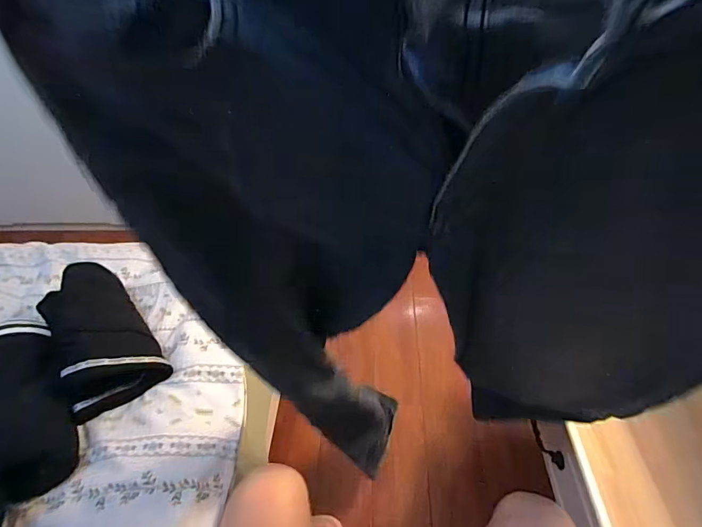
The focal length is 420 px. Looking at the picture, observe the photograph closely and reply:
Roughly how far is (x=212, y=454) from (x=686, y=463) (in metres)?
0.823

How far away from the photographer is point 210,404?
63.2cm

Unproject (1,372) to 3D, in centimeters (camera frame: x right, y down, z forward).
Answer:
(-49.2, 15.3, 59.0)

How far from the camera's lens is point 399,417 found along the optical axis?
1094mm

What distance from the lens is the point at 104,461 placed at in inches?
21.60

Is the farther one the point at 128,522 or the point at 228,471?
the point at 228,471

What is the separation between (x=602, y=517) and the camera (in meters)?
0.591

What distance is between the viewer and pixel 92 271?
72.1cm

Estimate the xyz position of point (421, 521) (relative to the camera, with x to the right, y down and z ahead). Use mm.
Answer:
(158, 576, 937)

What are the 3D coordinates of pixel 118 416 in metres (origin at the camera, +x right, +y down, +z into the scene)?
(-0.334, 0.220, 0.603)

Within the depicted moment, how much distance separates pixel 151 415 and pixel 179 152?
19.30 inches

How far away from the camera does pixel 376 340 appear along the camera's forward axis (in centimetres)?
128.9

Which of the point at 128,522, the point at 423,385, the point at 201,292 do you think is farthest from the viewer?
the point at 423,385

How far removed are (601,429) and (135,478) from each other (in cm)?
79.0

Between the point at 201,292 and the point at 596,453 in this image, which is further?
the point at 596,453

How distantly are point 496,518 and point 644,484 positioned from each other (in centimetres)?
34.5

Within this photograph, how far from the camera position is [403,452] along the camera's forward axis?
101.9 cm

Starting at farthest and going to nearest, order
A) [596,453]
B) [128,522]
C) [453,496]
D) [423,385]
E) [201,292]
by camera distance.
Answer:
1. [423,385]
2. [453,496]
3. [596,453]
4. [128,522]
5. [201,292]

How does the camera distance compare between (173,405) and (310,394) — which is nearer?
(310,394)

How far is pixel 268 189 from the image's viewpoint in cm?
27.1

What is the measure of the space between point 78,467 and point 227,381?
0.699ft

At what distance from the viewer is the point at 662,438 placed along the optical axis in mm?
791

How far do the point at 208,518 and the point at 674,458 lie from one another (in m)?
0.815
